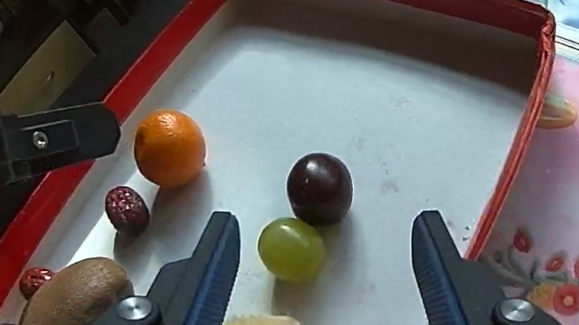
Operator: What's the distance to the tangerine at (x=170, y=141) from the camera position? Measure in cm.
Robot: 19.7 centimeters
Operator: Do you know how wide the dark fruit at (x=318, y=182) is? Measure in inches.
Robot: 1.0 inches
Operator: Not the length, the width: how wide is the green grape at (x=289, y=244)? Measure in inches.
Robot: 1.0 inches
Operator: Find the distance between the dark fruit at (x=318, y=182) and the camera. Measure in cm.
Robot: 16.8 centimeters
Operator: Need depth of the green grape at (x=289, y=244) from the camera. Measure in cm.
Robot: 15.8 centimeters
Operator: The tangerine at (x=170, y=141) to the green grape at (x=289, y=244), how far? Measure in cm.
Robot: 7.7 centimeters
